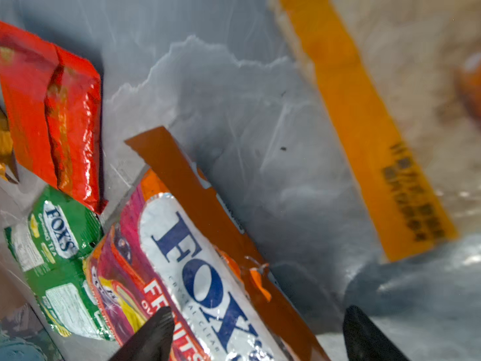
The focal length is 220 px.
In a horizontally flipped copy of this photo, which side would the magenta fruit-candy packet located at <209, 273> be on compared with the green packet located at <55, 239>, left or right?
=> left
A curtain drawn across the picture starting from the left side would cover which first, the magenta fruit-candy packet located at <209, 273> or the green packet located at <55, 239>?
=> the green packet
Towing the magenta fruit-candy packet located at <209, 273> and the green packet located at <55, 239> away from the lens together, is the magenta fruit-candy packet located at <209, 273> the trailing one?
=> yes
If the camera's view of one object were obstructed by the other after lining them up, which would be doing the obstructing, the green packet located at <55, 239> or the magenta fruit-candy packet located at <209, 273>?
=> the magenta fruit-candy packet
